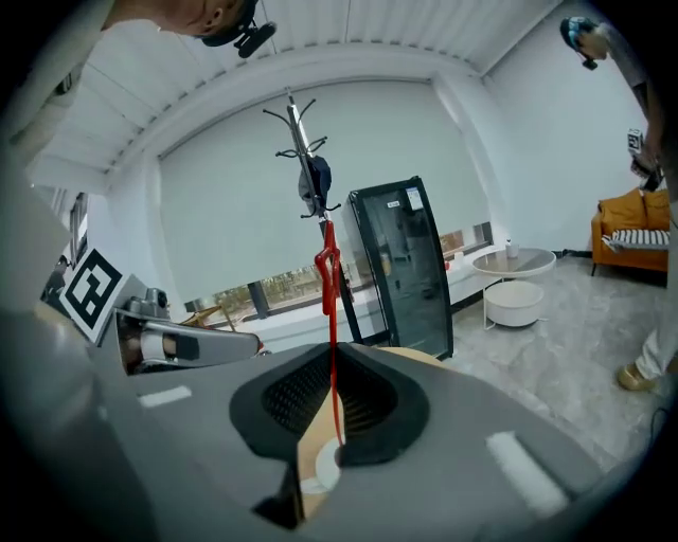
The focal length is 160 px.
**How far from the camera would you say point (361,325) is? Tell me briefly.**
Close to 1074mm.

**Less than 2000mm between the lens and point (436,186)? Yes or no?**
yes

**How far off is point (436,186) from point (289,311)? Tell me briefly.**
Close to 1691mm.

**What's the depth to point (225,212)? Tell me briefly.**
Maybe 1169mm.

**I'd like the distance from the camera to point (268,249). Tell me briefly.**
1207mm.

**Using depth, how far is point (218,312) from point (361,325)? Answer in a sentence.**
They're about 1405mm apart.

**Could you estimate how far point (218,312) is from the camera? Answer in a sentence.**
Its depth is about 1369mm.

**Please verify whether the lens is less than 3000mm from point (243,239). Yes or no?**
yes

